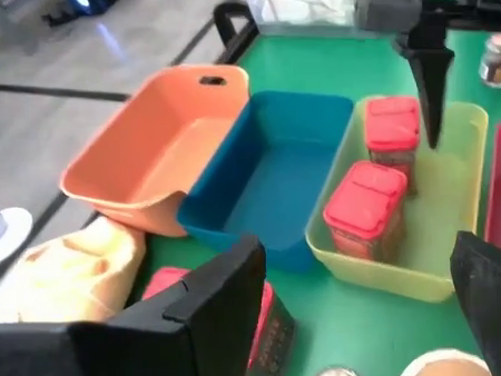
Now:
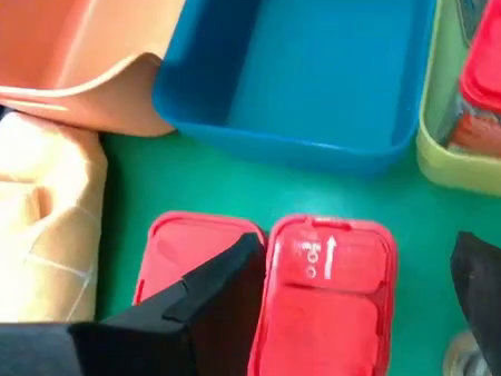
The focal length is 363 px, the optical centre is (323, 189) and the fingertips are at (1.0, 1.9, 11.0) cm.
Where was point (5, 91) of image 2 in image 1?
[102, 203]
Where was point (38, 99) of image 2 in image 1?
[118, 209]
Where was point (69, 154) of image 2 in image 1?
[126, 241]
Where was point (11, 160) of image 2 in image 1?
[94, 242]
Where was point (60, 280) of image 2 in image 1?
[99, 313]
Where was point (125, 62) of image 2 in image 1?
[168, 195]
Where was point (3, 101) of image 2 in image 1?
[100, 209]
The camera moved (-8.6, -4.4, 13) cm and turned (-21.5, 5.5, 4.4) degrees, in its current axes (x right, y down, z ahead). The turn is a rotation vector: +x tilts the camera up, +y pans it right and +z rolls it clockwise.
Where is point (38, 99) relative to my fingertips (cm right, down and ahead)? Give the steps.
In image 1: (118, 209)
Lens distortion: small, but there's too little parallax to triangulate reliably
Depth by eye: about 17.9 cm
Right of the camera: about -14.3 cm
Down from the camera: about -4.5 cm
Offset = (right, down, depth) - fingertips = (-14.3, -4.5, 17.9) - (1.0, 1.9, 11.0) = (-15.3, -6.4, 6.9) cm
Is that point where the fingertips would close? no
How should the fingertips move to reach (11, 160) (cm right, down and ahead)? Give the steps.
In image 1: (94, 242)
Lens distortion: small
With the camera's turn undone = (94, 242) rotated by (21.5, -5.5, -4.4) degrees = (40, 123)
Disparity in y = 123 - 160 = -37 px
Pixels from centre = 123 - 189 = -66 px
Depth = (focal length * move down - pixels from centre * move ahead) / disparity = (363 * (-4.4) - (-66) * 13) / (-37) = (-1597.2 - (-858)) / (-37) = -739.2 / (-37) = 20.0 cm
Right of the camera: about -17.5 cm
Down from the camera: about -1.6 cm
Offset = (right, down, depth) - fingertips = (-17.5, -1.6, 20.0) - (1.0, 1.9, 11.0) = (-18.5, -3.5, 9.0) cm
Is that point where the fingertips would close? no
